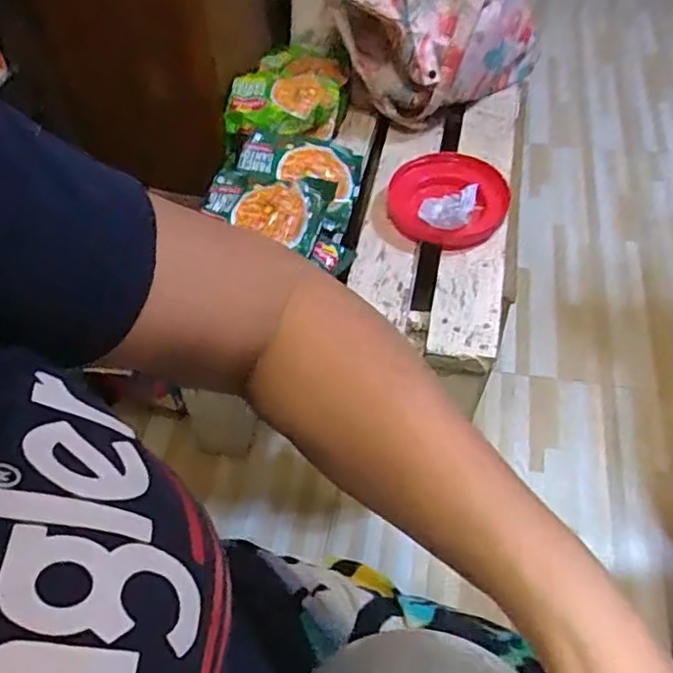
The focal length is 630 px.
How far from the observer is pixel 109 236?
224 millimetres

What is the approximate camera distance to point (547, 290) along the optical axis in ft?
4.04

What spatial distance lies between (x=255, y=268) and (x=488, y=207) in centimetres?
52.6

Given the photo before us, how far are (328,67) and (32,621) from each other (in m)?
0.81

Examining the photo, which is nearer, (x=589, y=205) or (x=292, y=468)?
(x=292, y=468)

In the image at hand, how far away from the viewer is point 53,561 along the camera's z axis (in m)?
0.16

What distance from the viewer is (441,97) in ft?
2.64

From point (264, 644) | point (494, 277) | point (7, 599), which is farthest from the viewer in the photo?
point (494, 277)

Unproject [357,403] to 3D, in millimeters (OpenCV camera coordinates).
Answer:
(9, 28, 266)

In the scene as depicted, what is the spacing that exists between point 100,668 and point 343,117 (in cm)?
83.8

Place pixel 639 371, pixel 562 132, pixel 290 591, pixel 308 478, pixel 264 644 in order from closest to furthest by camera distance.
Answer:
pixel 264 644
pixel 290 591
pixel 308 478
pixel 639 371
pixel 562 132

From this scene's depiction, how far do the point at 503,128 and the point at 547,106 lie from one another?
71.8 cm

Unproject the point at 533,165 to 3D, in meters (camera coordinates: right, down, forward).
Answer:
(0.393, -0.342, 1.244)

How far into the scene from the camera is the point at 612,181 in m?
1.22

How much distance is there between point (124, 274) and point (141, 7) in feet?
2.09

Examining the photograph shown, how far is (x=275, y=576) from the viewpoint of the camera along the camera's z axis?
37.5 centimetres

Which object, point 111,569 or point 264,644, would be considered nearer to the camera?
point 111,569

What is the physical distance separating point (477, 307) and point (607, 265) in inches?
24.58

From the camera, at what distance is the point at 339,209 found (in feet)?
2.40

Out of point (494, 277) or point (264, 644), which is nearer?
point (264, 644)

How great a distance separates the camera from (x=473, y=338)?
65.4cm

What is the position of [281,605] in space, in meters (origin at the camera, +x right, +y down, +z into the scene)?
(-0.031, 0.152, 0.355)

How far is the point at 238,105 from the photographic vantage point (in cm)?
76.2
